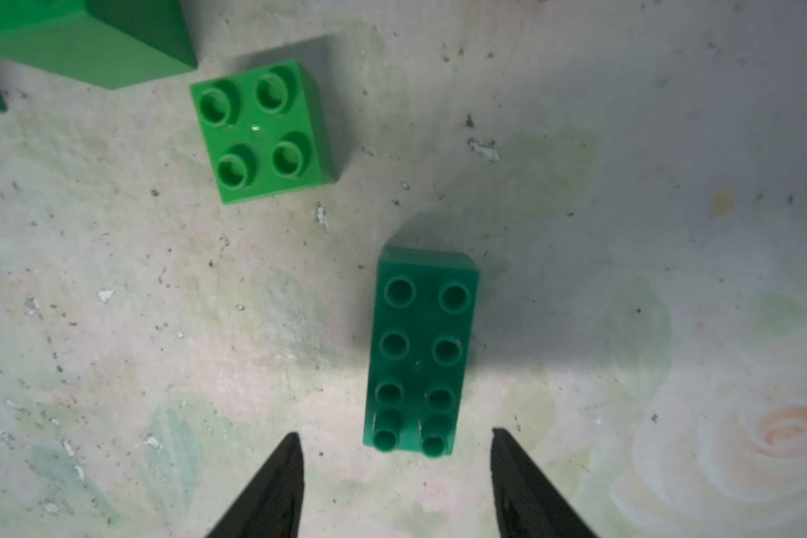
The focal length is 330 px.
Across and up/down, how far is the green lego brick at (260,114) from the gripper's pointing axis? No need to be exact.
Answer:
In the gripper frame, pointing the fingers straight at the green lego brick at (260,114) calls for a shift of 4 cm to the left and 8 cm up.
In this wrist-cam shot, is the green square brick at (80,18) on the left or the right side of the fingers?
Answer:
Should be left.
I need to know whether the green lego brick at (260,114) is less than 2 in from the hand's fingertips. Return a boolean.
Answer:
false
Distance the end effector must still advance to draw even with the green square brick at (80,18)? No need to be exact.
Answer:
Approx. 3 cm.
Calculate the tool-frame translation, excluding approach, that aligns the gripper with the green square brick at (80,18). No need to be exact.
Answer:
It's 7 cm to the left and 10 cm up in the gripper's frame.
